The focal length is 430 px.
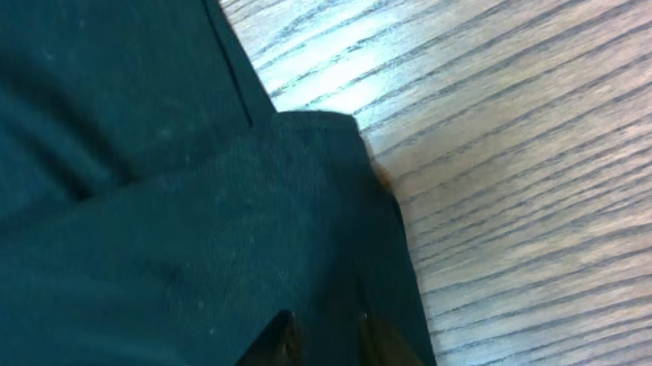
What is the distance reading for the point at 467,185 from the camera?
16.5cm

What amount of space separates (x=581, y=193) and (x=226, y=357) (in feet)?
0.53

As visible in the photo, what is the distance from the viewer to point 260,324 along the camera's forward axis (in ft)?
0.60

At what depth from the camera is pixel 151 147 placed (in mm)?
177

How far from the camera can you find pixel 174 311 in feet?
0.62

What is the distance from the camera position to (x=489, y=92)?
15.9 cm

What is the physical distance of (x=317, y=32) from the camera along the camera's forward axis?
0.16 metres

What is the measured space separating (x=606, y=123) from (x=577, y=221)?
0.124 feet

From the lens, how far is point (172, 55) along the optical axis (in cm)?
17.1

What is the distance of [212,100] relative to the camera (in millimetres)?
172

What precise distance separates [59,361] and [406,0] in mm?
222

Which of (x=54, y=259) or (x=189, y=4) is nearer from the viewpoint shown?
(x=189, y=4)

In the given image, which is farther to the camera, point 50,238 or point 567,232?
point 50,238

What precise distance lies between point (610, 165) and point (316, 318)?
130 mm

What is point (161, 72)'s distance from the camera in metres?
0.17

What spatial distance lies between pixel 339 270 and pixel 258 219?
0.04 metres

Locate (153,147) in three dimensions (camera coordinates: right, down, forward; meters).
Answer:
(-0.072, -0.015, 0.177)

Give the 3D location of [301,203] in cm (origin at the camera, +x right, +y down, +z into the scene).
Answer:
(-1.0, 0.8, 17.3)

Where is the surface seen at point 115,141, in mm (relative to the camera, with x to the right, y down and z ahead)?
(-89, -18, 179)

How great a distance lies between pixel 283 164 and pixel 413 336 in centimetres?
8.8
